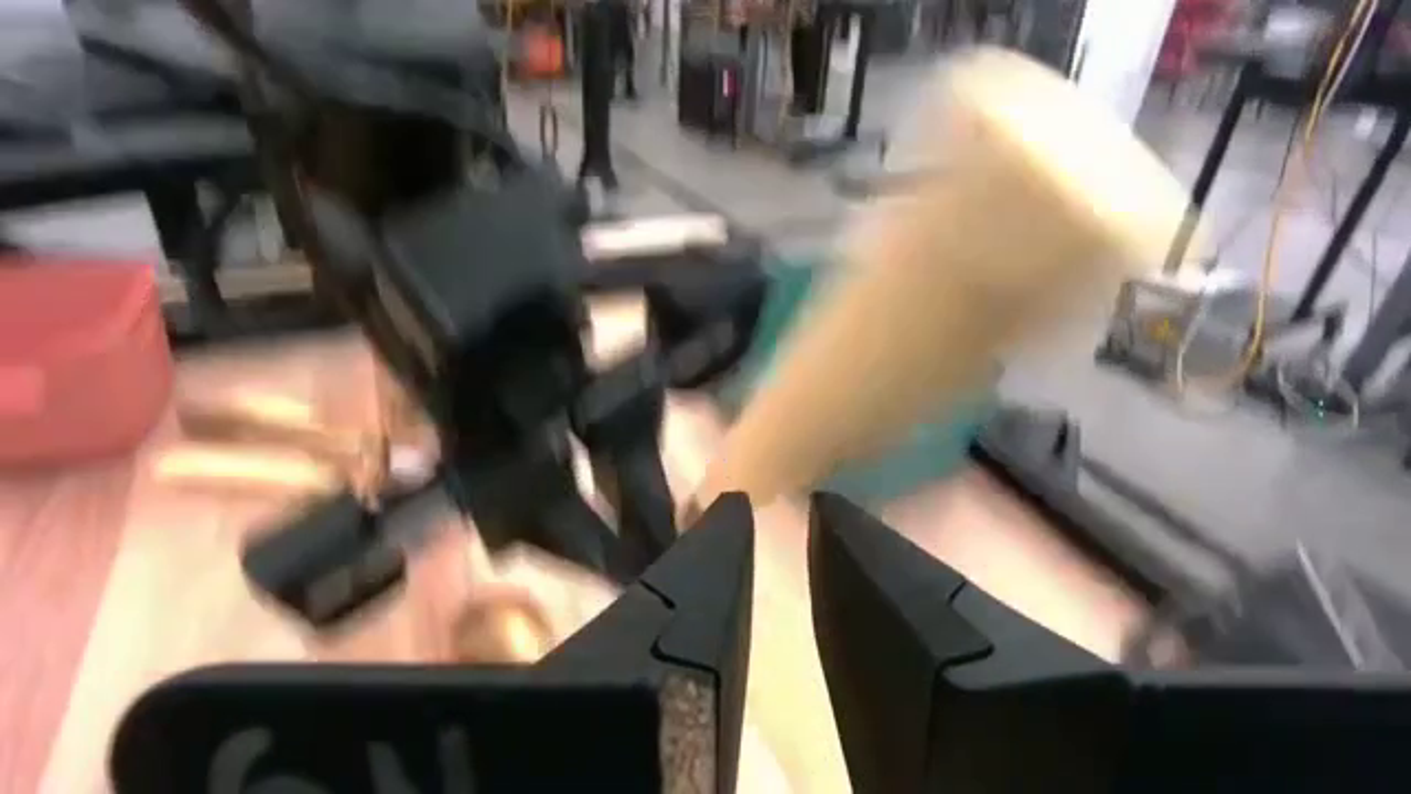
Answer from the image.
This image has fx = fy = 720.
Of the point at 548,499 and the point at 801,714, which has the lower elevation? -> The point at 801,714
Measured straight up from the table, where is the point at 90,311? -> 5.3 cm
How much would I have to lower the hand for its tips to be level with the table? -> 20.9 cm
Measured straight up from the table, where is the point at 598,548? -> 12.4 cm
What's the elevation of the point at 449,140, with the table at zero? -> 23.1 cm
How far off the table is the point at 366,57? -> 25.4 cm
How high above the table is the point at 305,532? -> 14.3 cm
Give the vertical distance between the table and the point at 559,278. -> 20.3 cm
